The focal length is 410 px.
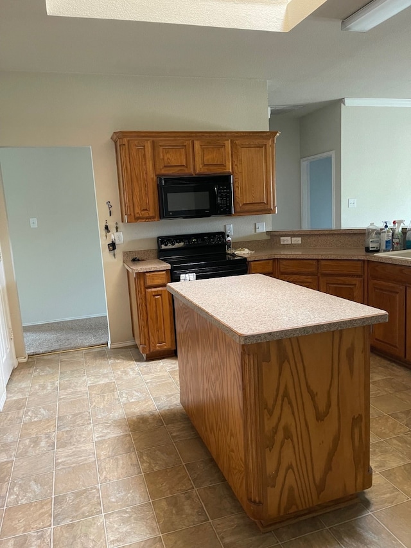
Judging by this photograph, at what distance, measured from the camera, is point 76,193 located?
4.95 metres

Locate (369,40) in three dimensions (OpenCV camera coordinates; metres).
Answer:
(1.26, -1.79, 3.12)

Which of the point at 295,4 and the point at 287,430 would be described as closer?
the point at 287,430

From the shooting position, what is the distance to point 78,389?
309 cm

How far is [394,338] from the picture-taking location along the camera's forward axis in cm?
322

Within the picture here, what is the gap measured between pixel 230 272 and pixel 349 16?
82.7 inches

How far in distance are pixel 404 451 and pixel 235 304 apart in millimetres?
1202

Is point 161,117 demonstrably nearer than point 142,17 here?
No

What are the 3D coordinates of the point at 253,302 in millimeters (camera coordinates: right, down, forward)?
(226, 133, 1915)

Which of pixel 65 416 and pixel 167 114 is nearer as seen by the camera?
pixel 65 416

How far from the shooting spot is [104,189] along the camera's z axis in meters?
3.77

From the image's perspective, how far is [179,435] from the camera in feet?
7.78

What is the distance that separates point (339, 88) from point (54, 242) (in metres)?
3.74

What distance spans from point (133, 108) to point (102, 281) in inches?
89.6

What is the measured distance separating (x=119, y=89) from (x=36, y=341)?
268 centimetres

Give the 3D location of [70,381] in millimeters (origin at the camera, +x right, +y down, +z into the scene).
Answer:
(-1081, 863, 3246)

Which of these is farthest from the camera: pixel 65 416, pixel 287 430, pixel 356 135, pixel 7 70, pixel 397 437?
pixel 356 135

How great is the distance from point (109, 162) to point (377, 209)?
352 centimetres

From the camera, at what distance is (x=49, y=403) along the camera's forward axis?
2881mm

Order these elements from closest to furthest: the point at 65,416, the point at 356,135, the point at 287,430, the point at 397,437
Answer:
1. the point at 287,430
2. the point at 397,437
3. the point at 65,416
4. the point at 356,135

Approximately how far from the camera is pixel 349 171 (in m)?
5.14

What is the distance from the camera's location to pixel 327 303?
1.81m

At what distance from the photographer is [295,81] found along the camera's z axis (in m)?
4.12
